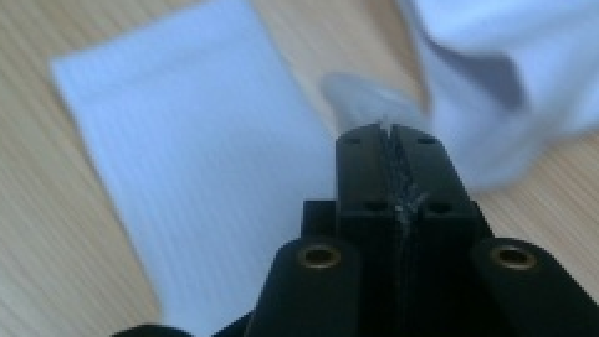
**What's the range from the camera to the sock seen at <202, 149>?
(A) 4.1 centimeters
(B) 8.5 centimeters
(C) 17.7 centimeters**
C

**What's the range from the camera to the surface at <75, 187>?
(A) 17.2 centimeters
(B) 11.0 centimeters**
A

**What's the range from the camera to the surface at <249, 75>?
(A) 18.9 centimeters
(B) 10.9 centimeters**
A

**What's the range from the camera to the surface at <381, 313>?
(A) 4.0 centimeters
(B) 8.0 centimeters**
B

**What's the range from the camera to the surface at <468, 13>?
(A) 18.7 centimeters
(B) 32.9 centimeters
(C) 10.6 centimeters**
A

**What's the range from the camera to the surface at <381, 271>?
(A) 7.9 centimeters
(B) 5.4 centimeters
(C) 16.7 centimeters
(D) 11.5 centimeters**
A

